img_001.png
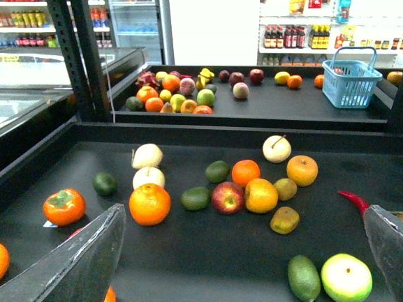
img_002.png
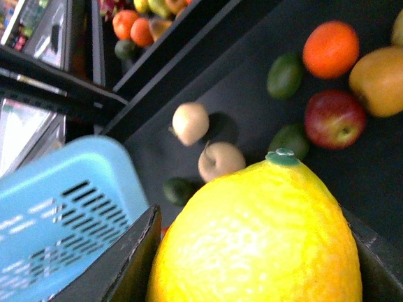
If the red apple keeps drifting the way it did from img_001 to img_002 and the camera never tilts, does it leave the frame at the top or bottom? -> top
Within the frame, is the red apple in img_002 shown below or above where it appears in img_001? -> above
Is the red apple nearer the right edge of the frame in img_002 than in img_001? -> yes
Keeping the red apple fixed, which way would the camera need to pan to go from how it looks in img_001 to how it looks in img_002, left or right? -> left
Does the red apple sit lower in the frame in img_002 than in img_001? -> no
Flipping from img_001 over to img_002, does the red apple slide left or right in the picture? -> right
